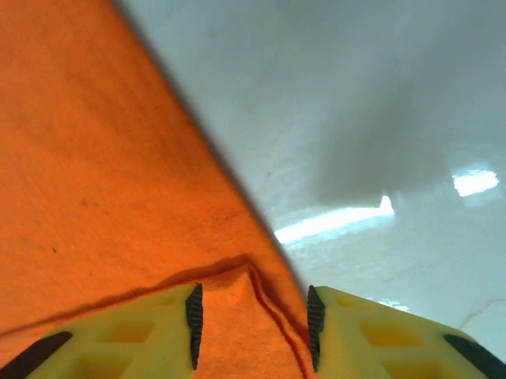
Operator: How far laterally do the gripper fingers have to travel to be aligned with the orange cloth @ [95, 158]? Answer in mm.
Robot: For the orange cloth @ [95, 158]: 62 mm left.
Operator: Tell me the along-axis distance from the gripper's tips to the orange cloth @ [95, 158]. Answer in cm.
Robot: Still 4.2 cm.
